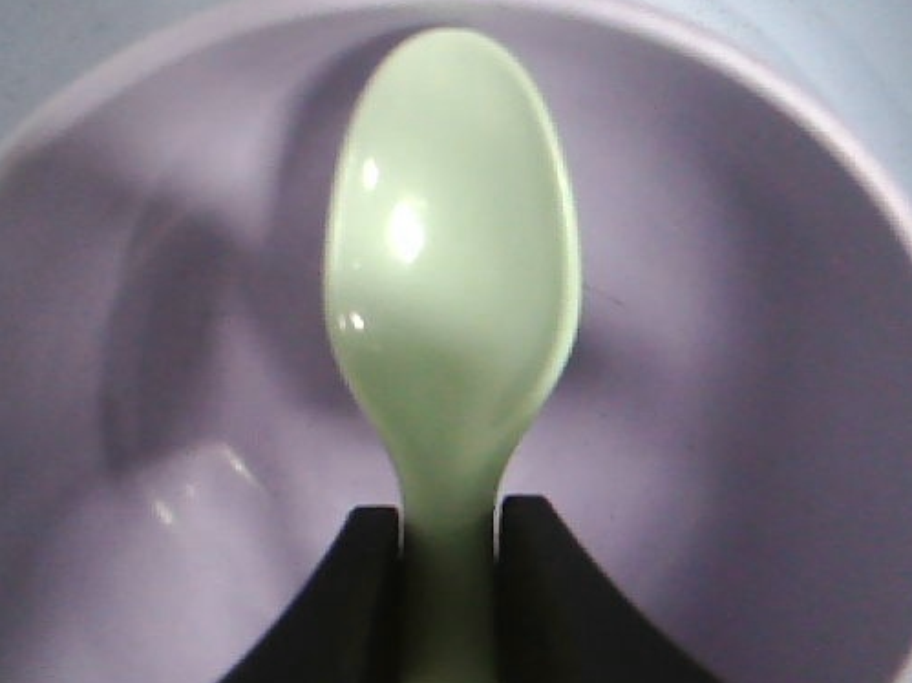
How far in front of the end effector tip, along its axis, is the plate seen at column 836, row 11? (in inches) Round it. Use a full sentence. The axial distance from the jaws to the plate seen at column 836, row 11 is 3 inches.
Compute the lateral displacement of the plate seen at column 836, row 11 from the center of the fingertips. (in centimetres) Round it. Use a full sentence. Taken left-right from the claw, the plate seen at column 836, row 11 is located 7 centimetres to the right.
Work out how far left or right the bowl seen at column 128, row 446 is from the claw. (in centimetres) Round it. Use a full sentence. The lateral move that lines the hand up with the bowl seen at column 128, row 446 is 6 centimetres to the left.
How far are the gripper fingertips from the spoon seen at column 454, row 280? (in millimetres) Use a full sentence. Measured at the fingertips, my distance to the spoon seen at column 454, row 280 is 37 millimetres.
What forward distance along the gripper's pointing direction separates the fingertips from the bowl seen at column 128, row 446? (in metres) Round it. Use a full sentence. The fingertips would draw even with the bowl seen at column 128, row 446 after a forward move of 0.04 metres.
